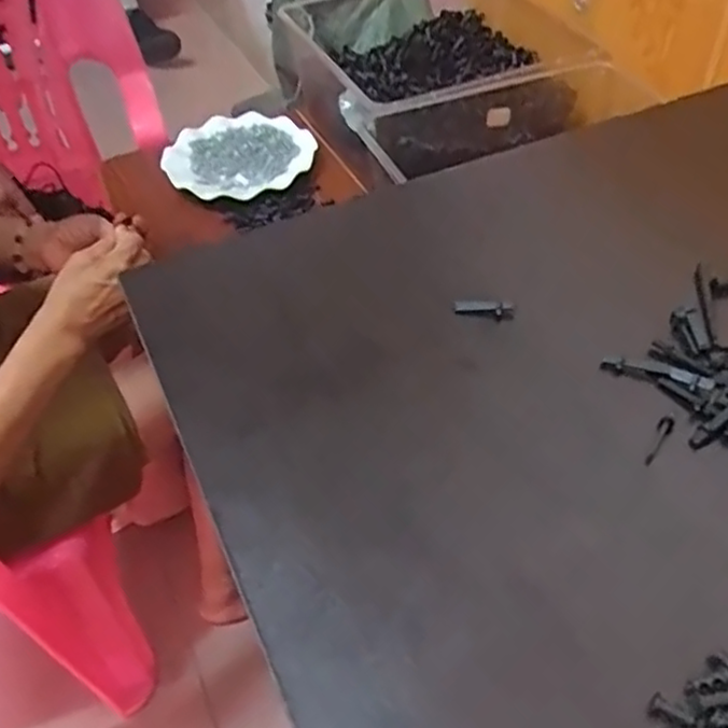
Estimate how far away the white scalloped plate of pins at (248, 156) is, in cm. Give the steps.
Edge pixels: (161, 156), (314, 156)
Physical size ≈ 19.8 cm
Apparent size = 314 − 161 = 153 px
Focal length ≈ 740 px
Depth = focal length × physical size ÷ apparent size = 740 × 19.8 ÷ 153 = 95.8 cm
